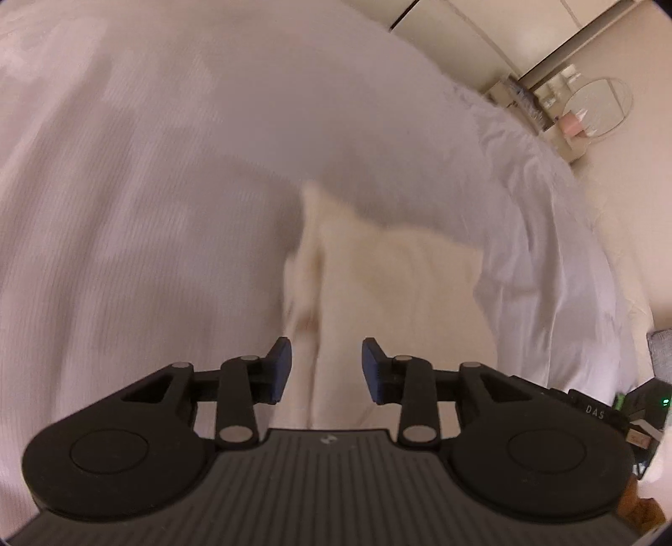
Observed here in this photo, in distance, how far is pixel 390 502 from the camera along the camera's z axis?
42mm

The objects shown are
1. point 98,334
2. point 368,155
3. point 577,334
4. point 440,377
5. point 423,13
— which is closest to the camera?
point 440,377

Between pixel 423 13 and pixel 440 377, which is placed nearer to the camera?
pixel 440 377

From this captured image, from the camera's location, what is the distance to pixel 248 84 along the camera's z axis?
26.5cm

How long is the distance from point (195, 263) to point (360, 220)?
160 millimetres

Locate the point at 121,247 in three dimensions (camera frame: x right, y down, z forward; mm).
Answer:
(-131, -13, 166)

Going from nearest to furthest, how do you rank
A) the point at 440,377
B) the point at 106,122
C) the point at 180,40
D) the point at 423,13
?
the point at 440,377 → the point at 106,122 → the point at 180,40 → the point at 423,13

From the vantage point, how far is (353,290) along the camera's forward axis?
0.823ft

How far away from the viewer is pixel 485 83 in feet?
4.563

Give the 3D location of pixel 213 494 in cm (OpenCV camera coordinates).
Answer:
(-2.0, 4.0, 4.1)

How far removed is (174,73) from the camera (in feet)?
0.686

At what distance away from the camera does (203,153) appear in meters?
0.221

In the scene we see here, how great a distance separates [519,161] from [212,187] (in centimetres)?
73.3

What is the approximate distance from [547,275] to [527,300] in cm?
11.6

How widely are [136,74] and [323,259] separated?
226mm

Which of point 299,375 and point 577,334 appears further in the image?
point 577,334

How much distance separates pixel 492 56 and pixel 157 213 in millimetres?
1820

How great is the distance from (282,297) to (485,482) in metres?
0.188

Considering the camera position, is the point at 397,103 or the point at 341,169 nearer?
the point at 341,169

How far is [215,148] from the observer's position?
229 millimetres

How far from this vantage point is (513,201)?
0.551 meters

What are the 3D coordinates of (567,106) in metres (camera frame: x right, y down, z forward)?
(1.232, -0.846, 1.111)

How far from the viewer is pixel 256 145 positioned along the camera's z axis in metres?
0.254
